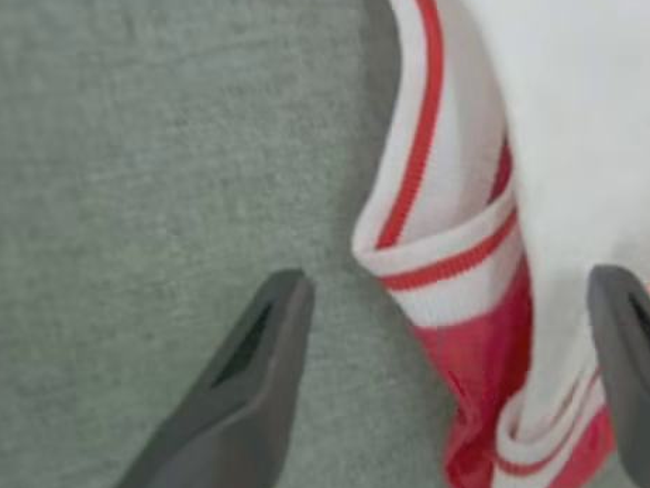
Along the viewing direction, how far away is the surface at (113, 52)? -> The camera is 0.117 m from the surface at (113, 52).
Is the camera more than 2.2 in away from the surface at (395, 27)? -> Yes
